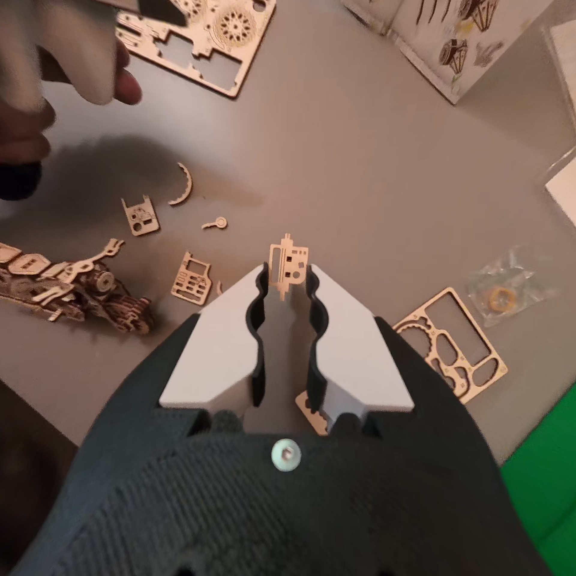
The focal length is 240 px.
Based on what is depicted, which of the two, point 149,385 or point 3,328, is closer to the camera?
point 149,385

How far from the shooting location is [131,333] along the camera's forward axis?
0.659 feet

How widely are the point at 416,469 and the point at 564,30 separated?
377 millimetres

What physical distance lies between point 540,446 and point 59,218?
438 mm

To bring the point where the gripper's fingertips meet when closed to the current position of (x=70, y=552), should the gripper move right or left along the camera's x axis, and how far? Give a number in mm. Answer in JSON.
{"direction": "left", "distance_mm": 35}

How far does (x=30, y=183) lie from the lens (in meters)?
0.17

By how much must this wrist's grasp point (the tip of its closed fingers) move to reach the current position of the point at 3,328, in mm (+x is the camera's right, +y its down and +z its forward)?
(-232, 48, 44)

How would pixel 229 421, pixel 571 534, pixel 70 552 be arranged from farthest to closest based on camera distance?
pixel 571 534
pixel 229 421
pixel 70 552

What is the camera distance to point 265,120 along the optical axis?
0.20 m

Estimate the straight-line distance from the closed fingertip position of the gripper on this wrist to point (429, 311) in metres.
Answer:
0.14

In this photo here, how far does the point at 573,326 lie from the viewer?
0.21 metres

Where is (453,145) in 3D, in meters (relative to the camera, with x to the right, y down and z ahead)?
(0.144, -0.125, 0.211)

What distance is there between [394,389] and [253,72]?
25.8 cm

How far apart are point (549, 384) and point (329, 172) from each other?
268 millimetres

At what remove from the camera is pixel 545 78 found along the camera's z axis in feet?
0.70

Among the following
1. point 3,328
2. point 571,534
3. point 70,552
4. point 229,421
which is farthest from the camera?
point 3,328

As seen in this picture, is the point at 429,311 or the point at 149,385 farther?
the point at 429,311

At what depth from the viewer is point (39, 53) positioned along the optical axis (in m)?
0.14

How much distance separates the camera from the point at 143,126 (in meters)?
0.20

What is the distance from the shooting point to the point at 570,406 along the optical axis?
0.666 feet

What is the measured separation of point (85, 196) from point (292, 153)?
0.576 ft

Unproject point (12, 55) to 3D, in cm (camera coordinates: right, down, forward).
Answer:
(-11.0, -9.3, 9.6)

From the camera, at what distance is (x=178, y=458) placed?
0.161ft

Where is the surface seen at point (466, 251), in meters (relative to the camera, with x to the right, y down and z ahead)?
(0.156, -0.032, 0.211)

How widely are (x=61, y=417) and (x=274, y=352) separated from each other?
0.18 meters

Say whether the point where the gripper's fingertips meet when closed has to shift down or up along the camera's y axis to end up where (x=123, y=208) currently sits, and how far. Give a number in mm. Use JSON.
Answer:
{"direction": "up", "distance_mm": 52}

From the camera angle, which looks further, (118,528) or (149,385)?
(149,385)
